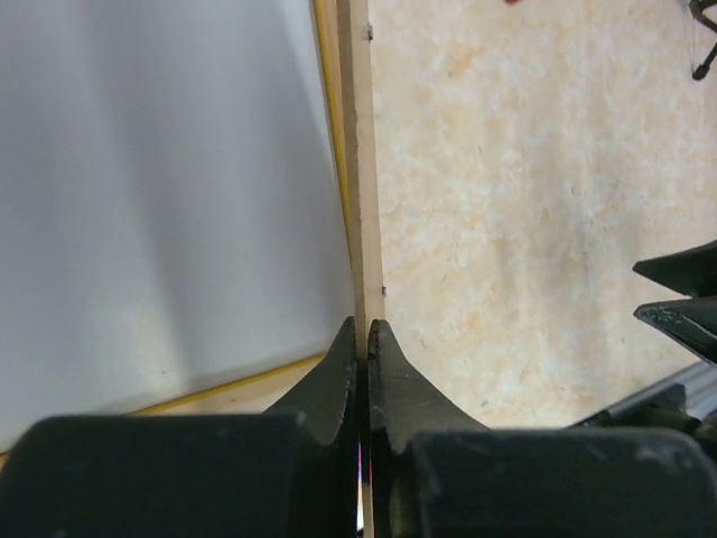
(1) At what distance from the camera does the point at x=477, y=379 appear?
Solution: ~54.1 cm
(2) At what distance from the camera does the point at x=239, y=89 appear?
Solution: ~39.0 cm
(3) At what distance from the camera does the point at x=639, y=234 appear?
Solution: ~66.6 cm
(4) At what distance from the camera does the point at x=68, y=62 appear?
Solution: ~33.4 cm
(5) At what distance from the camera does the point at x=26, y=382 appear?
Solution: ~33.7 cm
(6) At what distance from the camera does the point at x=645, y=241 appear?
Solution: ~67.5 cm
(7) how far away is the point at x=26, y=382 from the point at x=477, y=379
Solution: ~42.0 cm
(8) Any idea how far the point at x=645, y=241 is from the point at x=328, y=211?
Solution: ~49.6 cm
